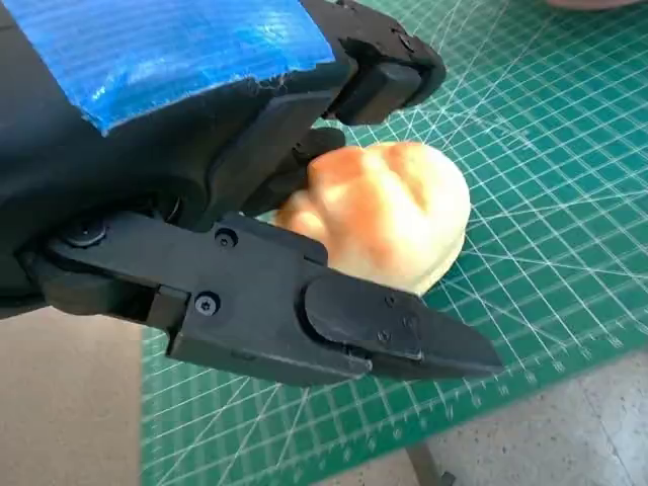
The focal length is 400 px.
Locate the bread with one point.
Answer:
[390, 217]

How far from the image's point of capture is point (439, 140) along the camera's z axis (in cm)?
20.1

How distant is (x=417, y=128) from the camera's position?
0.695 ft
